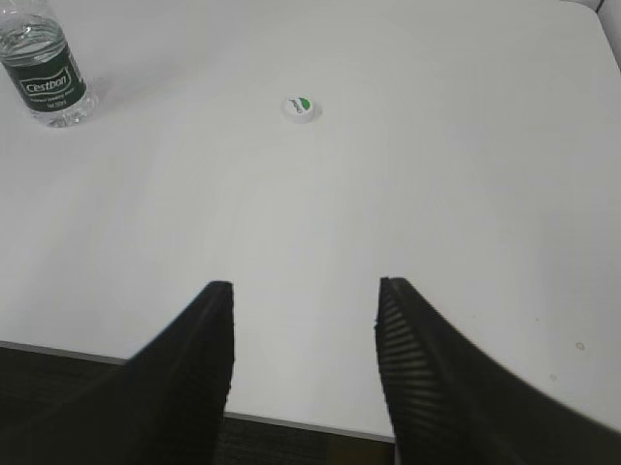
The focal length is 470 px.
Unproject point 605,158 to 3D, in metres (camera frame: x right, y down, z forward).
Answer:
(0.298, -0.058, 0.489)

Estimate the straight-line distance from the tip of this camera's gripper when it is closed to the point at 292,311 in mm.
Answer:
253

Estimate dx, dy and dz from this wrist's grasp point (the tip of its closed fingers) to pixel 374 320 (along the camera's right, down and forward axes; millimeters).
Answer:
(48, 56, 247)

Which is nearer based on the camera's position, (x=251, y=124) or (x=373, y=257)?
(x=373, y=257)

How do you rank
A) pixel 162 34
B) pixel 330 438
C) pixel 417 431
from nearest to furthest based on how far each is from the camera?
pixel 417 431, pixel 330 438, pixel 162 34

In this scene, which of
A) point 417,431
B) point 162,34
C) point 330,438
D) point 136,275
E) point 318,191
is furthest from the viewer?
point 162,34

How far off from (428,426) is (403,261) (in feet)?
1.069

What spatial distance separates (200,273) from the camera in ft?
1.259

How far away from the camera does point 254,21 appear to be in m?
0.599

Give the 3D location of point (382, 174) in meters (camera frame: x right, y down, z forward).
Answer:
(0.067, -0.039, 0.459)

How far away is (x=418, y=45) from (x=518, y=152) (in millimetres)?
195

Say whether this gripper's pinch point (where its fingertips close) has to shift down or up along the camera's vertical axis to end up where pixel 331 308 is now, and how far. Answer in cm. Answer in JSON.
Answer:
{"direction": "down", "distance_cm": 4.8}

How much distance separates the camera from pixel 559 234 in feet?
1.405

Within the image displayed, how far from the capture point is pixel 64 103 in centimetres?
45.1

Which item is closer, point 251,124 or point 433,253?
point 433,253

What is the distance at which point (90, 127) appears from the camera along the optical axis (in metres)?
0.474

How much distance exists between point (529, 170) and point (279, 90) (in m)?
0.271

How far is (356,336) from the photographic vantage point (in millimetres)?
360

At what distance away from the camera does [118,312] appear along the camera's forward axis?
0.361 meters

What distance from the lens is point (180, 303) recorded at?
1.206 feet

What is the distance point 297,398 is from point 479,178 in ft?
0.889

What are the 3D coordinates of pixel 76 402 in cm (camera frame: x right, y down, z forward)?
(-3.4, 2.7, 7.0)

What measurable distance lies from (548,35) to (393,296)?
0.638 meters

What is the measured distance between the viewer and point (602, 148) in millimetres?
497

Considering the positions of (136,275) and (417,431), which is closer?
(417,431)

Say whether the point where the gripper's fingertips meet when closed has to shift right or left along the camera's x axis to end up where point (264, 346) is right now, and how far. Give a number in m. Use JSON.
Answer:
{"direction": "left", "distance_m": 0.035}

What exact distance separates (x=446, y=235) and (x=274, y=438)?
0.217m
